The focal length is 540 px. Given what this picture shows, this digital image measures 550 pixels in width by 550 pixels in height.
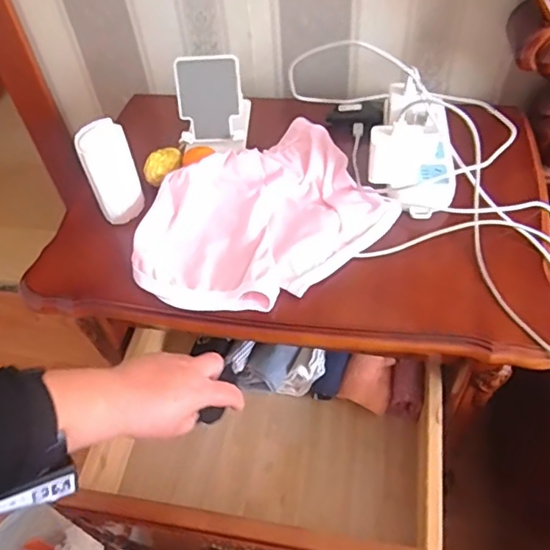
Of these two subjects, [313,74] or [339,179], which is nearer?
[339,179]

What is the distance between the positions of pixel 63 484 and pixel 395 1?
664 mm

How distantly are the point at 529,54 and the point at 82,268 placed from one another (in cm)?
55.4

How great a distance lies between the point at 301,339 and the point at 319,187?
0.607 ft

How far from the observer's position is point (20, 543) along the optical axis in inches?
31.35

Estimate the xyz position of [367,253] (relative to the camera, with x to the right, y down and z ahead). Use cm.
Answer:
(9.7, -2.2, 58.3)

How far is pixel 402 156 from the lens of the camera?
59.0cm

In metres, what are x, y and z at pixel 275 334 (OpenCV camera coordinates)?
(0.000, 0.062, 0.559)

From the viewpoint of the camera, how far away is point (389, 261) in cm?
57.3

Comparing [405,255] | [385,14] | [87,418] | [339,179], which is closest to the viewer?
[87,418]

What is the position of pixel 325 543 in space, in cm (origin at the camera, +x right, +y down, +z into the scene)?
(4.7, 24.8, 49.8)

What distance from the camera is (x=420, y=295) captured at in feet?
1.813

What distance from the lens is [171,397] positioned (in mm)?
478

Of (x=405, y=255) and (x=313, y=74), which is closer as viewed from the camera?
(x=405, y=255)

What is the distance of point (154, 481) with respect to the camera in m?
0.646

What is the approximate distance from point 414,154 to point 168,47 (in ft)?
1.381

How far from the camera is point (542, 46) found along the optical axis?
613 millimetres

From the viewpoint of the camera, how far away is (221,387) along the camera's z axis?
52.1cm

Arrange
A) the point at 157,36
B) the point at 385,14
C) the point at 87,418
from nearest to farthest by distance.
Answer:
the point at 87,418 → the point at 385,14 → the point at 157,36

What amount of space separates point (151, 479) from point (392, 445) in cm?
29.5

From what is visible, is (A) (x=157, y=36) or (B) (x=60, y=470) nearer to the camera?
(B) (x=60, y=470)

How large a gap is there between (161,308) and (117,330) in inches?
5.46

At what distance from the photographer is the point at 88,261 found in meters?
0.612
